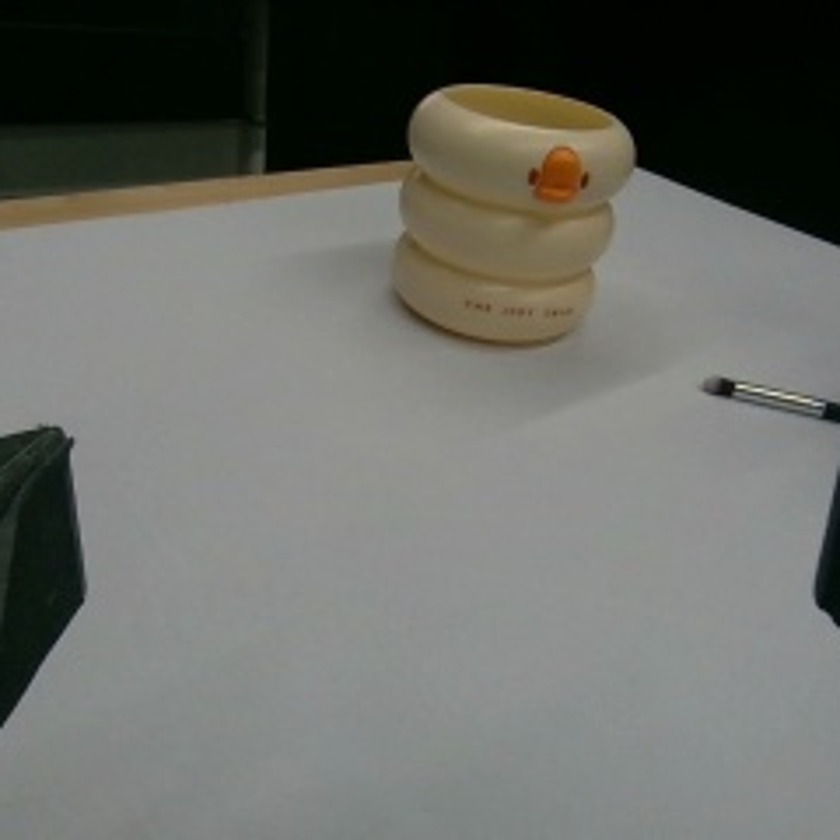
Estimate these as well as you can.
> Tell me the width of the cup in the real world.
97 millimetres
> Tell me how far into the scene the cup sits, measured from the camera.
306 millimetres
